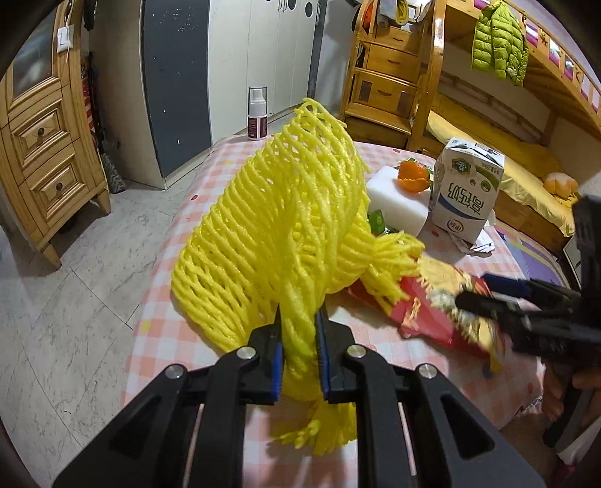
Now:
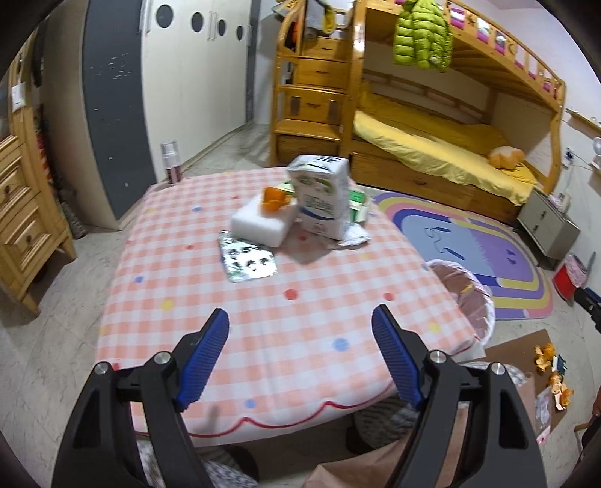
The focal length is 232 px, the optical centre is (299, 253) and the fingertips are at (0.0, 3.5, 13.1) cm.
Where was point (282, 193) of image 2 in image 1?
[427, 173]
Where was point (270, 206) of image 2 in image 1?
[412, 184]
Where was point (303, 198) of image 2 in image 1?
[447, 186]
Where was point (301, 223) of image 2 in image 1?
[431, 214]
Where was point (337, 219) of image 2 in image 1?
[482, 220]
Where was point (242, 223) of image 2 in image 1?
[380, 199]
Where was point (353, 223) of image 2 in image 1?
[482, 228]
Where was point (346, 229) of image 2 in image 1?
[478, 234]
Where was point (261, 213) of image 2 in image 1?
[400, 190]
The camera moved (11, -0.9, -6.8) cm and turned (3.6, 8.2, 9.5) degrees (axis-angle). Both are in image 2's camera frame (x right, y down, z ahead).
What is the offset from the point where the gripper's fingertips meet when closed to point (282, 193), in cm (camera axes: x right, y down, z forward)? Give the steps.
Same point in image 1: (427, 173)
Lens distortion: too large to triangulate
Depth: about 29.2 cm
Right of the camera: about -2.2 cm
Down from the camera: about -7.8 cm
From the fingertips = (right, down, depth) - fingertips = (-2.2, -7.8, 29.2) - (0.0, 3.5, 13.1) = (-2.2, -11.3, 16.1) cm
If I closed now, would that point be between the fingertips? no
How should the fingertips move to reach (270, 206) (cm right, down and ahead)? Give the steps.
Same point in image 1: (412, 184)
Lens distortion: too large to triangulate
Depth: about 29.1 cm
Right of the camera: about -3.8 cm
Down from the camera: about -6.1 cm
From the fingertips = (right, down, depth) - fingertips = (-3.8, -6.1, 29.1) - (0.0, 3.5, 13.1) = (-3.8, -9.6, 16.0) cm
If I closed now, would that point be between the fingertips? no
